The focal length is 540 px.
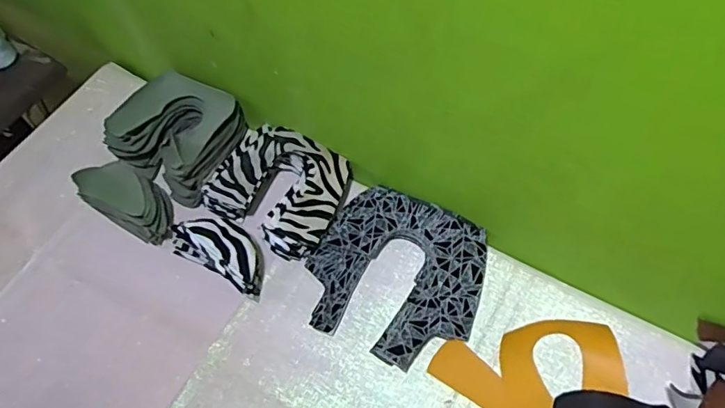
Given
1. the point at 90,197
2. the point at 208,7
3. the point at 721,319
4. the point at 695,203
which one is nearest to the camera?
the point at 695,203

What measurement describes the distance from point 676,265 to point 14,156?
0.842m

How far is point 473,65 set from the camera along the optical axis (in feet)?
1.470

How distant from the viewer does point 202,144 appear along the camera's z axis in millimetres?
693

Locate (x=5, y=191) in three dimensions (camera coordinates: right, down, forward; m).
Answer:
(-0.488, -0.018, 0.743)

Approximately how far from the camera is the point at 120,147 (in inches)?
27.89

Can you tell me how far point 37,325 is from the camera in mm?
658

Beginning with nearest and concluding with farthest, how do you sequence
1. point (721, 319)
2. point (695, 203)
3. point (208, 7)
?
point (695, 203) → point (721, 319) → point (208, 7)

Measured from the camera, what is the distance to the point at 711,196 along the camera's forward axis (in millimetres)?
409

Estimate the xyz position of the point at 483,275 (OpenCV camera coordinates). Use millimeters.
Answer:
(137, 81, 617)

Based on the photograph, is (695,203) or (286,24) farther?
(286,24)

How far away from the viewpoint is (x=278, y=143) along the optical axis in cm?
69.9

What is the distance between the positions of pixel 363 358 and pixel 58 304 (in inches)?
15.00

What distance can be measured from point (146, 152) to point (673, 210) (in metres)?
0.620

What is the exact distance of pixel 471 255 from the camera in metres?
0.620

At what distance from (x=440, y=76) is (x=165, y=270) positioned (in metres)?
0.413

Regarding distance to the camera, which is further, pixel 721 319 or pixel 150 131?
pixel 150 131

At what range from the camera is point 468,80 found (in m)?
0.464

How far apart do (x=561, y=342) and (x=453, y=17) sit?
364 mm

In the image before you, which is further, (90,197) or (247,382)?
(90,197)

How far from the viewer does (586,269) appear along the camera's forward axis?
597 millimetres

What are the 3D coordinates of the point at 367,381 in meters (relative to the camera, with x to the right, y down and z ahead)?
(0.006, 0.191, 0.586)

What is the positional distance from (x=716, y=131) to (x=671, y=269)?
187 millimetres
